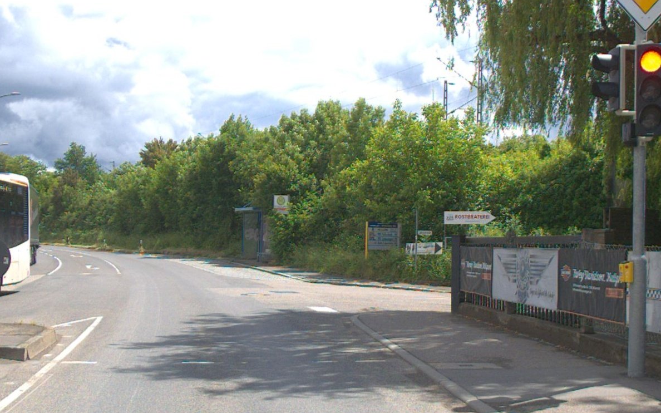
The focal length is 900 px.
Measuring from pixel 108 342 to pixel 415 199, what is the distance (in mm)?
26872

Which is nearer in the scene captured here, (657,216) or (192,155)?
(657,216)

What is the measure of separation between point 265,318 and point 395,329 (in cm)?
310

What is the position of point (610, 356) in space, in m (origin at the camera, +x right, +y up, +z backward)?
(3.25, -1.67, -10.66)

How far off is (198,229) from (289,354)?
60110mm

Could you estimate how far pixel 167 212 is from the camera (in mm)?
76883

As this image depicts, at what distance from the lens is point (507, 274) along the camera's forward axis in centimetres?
1452

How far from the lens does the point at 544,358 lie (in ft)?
35.3

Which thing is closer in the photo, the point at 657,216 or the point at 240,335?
the point at 240,335

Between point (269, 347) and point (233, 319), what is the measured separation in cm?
408

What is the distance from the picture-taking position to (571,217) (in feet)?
120

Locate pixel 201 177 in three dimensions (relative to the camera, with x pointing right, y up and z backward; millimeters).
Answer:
(-8997, 1952, -62245)

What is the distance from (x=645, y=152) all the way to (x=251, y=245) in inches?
1286

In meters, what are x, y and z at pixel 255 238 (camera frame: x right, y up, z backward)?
(-4.39, -1.78, -52.29)

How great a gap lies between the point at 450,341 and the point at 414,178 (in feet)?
79.5

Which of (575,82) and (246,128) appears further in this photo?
(246,128)

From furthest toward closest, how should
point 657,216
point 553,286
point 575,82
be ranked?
point 657,216
point 575,82
point 553,286

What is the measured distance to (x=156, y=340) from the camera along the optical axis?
12.8m

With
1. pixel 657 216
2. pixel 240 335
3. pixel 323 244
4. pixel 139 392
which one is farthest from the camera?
pixel 323 244

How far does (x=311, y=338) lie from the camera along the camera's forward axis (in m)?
13.1

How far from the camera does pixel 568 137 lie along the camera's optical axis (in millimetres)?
21962

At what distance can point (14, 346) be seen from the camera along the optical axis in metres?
10.4

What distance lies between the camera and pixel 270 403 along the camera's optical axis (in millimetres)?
8091
